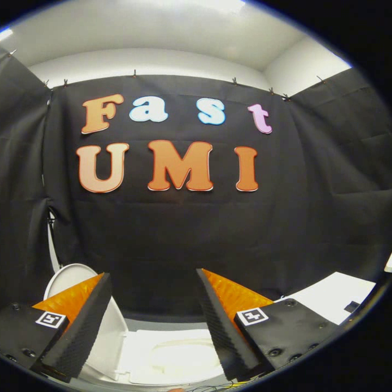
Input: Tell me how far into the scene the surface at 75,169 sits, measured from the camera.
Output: The range from the camera to the surface at 75,169 is 94.5cm.
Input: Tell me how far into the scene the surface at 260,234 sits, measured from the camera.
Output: The range from the camera to the surface at 260,234 is 110.5cm.
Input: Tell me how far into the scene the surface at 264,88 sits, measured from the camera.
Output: The range from the camera to the surface at 264,88 is 132.0cm.
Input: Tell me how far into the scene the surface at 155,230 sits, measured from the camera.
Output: The range from the camera to the surface at 155,230 is 100.8cm.
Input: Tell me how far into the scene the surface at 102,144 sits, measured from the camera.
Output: The range from the camera to the surface at 102,144 is 96.7cm.
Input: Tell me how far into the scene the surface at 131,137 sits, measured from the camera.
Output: The range from the camera to the surface at 131,137 is 100.4cm.
